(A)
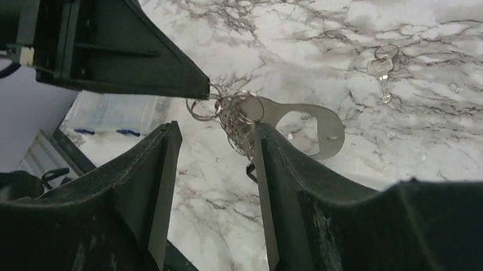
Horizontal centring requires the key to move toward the left.
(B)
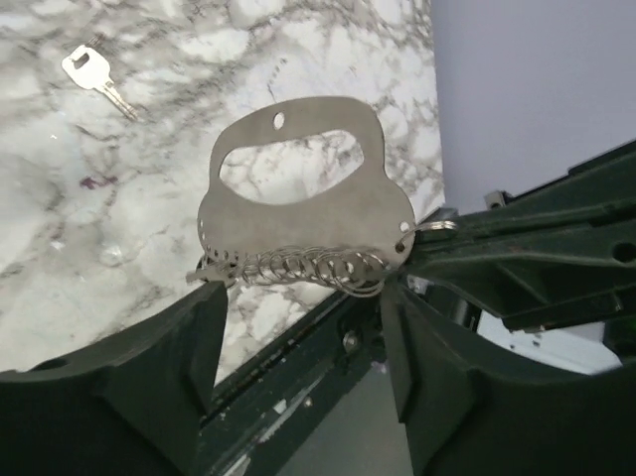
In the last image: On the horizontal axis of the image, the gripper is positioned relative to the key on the right.
